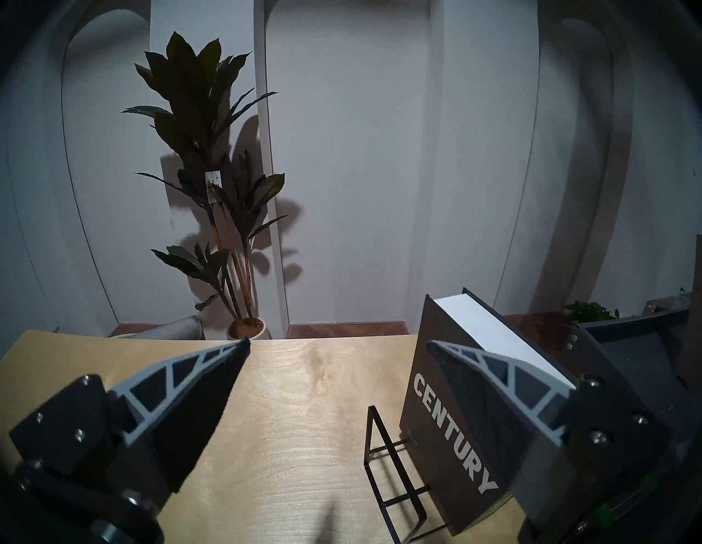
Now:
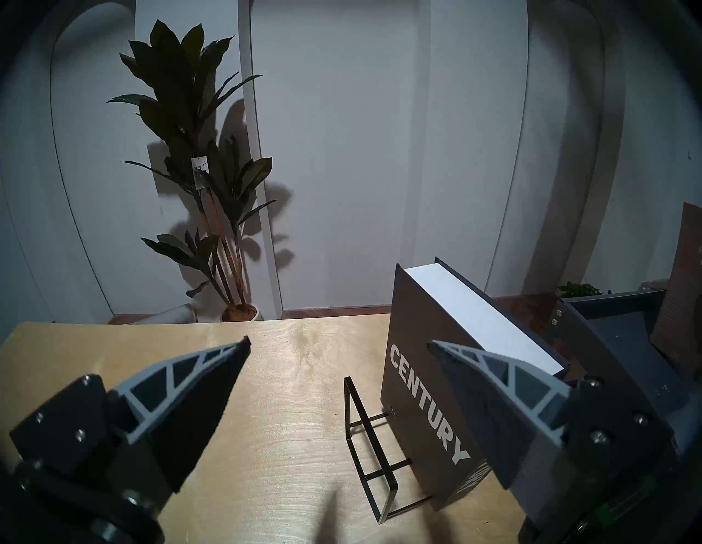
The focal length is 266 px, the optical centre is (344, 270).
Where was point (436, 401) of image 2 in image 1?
[464, 433]
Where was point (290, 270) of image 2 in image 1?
[298, 285]
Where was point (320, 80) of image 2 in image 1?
[334, 99]
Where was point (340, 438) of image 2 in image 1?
[357, 464]
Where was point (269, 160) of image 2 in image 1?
[281, 176]
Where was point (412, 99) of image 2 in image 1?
[423, 118]
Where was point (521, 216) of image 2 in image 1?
[530, 234]
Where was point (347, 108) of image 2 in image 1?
[359, 127]
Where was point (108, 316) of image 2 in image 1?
[113, 325]
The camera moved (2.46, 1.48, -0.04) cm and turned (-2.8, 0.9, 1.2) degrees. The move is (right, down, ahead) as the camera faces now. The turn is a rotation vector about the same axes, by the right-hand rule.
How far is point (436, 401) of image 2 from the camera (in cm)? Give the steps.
Same point in image 1: (464, 433)
Lens distortion: too large to triangulate
Estimated depth ~ 22.5 cm
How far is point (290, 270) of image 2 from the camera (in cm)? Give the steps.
Same point in image 1: (298, 285)
Lens distortion: small
Corrected for the turn = (298, 285) rotated by (2.8, -0.9, -1.2) degrees = (294, 273)
Shift in x = 294 - 290 = 4 px, too small to triangulate
Estimated depth ~ 168.8 cm
